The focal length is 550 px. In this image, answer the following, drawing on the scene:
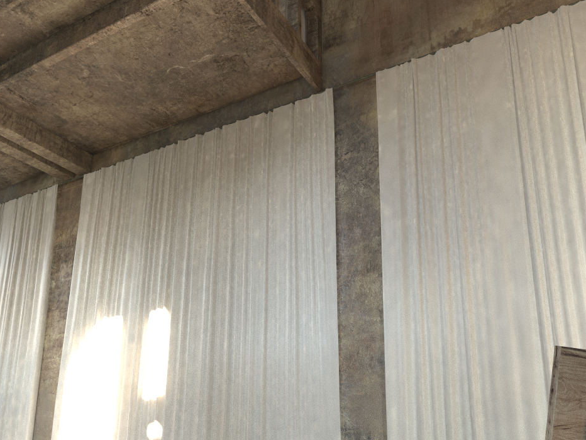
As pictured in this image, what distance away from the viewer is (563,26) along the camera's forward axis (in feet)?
32.7

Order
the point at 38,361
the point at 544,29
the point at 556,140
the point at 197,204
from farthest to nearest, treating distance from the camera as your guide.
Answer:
the point at 38,361
the point at 197,204
the point at 544,29
the point at 556,140

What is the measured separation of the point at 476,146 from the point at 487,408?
4.53 metres

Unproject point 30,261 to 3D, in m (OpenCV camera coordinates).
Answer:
(-7.35, 1.18, 15.61)

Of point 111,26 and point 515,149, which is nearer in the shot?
point 515,149

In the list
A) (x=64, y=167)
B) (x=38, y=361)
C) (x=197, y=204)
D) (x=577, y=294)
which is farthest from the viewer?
(x=64, y=167)

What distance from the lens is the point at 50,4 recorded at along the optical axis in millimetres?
11153

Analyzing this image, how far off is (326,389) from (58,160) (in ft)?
32.9

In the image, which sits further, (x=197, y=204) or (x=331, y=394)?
(x=197, y=204)

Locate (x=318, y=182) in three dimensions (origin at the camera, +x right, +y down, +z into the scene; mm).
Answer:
(522, -739, 11480)

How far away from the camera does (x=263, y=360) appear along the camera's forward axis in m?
10.5

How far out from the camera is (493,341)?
8.56 metres

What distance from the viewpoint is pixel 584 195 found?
28.4 ft

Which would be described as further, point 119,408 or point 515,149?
point 119,408

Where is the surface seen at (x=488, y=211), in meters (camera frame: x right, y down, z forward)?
(3.31, -0.14, 9.42)

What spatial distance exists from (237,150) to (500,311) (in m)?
7.01

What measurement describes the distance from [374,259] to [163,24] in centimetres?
621

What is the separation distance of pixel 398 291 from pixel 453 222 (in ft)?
4.98

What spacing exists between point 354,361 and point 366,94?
5523 mm

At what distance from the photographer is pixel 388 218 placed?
34.0 ft

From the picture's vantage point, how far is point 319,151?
11.7m

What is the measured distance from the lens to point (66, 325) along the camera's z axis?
1397 cm

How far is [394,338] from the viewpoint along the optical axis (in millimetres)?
9421
